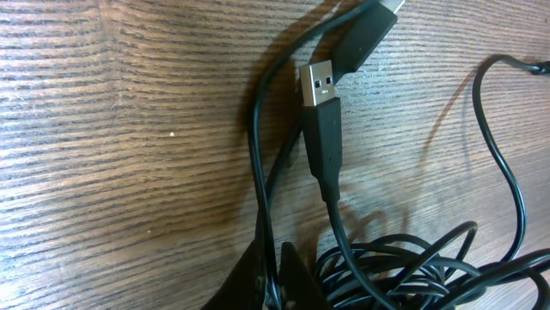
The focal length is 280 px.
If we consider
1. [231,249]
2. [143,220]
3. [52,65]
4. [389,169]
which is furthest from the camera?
[389,169]

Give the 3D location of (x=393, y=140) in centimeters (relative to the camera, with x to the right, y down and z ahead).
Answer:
(5.7, -0.7, 13.4)

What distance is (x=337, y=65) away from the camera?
95 mm

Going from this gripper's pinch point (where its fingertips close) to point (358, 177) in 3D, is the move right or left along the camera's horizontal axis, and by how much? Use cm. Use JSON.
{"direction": "right", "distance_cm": 4.0}

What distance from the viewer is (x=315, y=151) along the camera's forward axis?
0.305 ft

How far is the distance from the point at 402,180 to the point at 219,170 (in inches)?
4.03

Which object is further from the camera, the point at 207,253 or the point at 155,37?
the point at 207,253

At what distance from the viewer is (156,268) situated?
0.095 meters

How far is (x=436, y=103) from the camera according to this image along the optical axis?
14.2cm

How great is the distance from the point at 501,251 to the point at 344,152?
259 millimetres

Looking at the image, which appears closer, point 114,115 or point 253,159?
point 114,115

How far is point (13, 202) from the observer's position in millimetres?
70

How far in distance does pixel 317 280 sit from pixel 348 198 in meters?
0.042

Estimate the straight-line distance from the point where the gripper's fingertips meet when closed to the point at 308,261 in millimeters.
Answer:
44

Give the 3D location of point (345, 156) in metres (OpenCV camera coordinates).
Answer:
(0.030, 0.000, 0.122)

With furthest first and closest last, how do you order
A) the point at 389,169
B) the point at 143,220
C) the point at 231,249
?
the point at 389,169, the point at 231,249, the point at 143,220

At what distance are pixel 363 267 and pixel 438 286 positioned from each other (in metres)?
0.034

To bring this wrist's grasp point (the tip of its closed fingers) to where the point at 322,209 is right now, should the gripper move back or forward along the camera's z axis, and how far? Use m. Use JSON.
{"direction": "forward", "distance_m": 0.031}

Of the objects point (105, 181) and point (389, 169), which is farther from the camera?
point (389, 169)

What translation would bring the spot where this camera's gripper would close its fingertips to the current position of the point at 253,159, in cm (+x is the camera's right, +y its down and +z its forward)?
(-0.6, -3.2, 0.1)

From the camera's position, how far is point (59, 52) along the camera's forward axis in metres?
0.065

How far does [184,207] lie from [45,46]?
5.6 cm

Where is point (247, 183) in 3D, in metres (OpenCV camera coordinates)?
(-0.010, 0.010, 0.102)

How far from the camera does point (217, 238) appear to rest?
0.104 metres

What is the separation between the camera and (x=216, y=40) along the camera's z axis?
0.081m

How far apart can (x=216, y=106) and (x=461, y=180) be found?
172 mm

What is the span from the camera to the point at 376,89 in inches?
4.64
